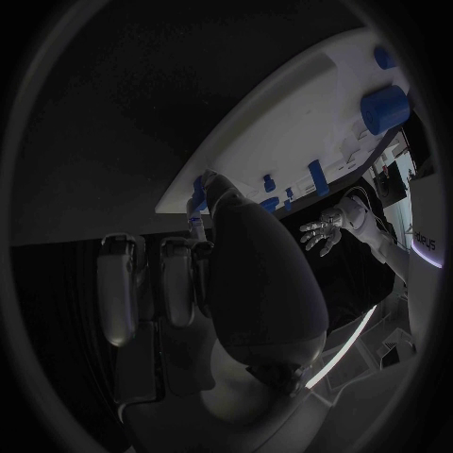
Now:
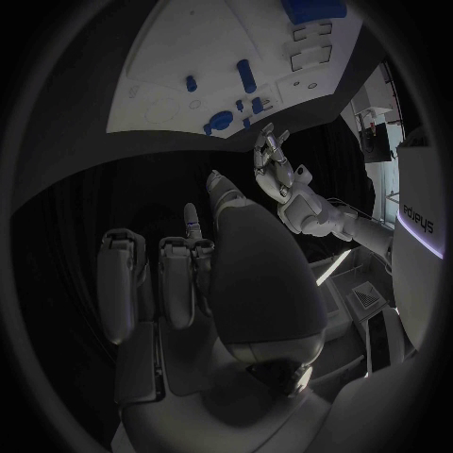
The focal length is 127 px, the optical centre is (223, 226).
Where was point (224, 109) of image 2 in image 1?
[273, 196]
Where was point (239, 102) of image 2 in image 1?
[289, 189]
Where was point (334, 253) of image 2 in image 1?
[363, 311]
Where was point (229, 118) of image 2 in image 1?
[276, 203]
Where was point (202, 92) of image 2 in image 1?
hidden
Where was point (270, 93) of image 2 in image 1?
hidden
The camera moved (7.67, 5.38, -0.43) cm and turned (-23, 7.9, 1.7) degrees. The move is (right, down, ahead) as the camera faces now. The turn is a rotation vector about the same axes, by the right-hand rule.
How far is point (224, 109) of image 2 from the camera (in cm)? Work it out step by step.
In image 1: (273, 196)
Lens distortion: too large to triangulate
Estimated depth ≈ 25.2 cm
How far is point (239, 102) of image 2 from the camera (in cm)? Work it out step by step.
In image 1: (289, 189)
Lens distortion: too large to triangulate
Estimated depth ≈ 22.9 cm
